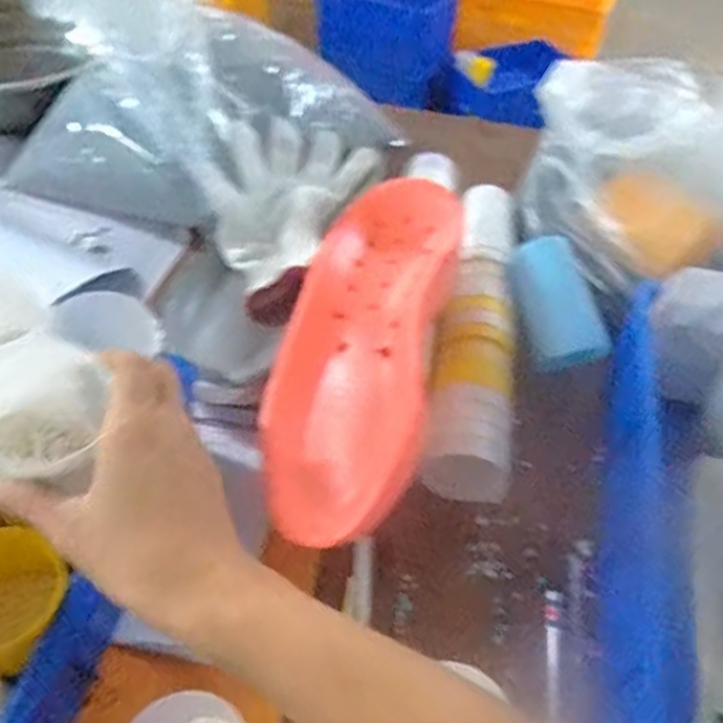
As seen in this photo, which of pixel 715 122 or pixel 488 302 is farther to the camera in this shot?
pixel 488 302

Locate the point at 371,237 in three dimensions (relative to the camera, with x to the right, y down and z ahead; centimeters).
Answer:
(0.8, -10.3, 56.0)

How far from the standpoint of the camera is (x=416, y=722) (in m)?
0.245

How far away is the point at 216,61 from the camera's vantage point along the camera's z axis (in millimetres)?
648

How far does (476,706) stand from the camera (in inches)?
9.81

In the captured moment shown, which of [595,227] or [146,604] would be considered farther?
[595,227]

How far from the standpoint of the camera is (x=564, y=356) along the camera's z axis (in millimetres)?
550

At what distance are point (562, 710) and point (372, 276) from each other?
0.323 metres

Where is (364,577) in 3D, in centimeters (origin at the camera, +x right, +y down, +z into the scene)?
(0.2, 14.5, 45.0)

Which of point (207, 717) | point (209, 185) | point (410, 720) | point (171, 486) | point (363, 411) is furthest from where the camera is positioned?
point (209, 185)

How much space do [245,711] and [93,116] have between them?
0.585m

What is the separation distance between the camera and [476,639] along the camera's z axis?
44.0cm

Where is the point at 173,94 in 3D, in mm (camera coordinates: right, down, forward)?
(-163, -231, 585)

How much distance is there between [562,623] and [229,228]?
397 mm

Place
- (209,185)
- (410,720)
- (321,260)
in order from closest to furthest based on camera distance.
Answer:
(410,720), (321,260), (209,185)

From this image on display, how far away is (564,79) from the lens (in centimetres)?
59.6

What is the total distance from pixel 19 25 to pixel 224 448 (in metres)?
0.879

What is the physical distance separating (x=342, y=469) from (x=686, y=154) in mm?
365

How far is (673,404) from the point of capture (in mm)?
496

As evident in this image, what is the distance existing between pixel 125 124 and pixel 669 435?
554mm

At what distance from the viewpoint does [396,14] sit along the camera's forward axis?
7.734ft

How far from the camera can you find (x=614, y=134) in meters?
0.563

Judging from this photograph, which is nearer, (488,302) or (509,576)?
(509,576)
